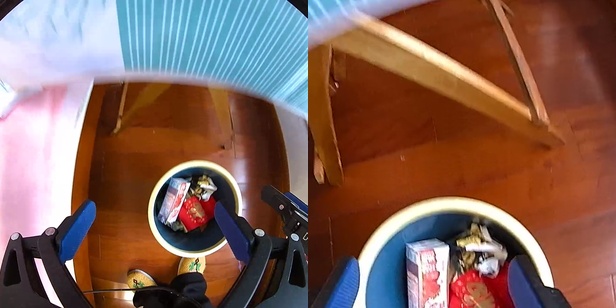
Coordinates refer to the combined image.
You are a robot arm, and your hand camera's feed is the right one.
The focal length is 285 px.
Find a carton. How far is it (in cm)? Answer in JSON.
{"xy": [428, 284], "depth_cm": 39.5}
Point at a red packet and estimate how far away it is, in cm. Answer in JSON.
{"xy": [476, 304], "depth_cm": 39.0}
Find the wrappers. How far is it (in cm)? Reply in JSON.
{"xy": [479, 242], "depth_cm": 38.1}
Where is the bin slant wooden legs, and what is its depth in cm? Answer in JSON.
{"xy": [433, 70], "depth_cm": 30.2}
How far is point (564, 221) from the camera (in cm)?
51.9
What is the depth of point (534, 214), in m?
0.540
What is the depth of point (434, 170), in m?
0.623
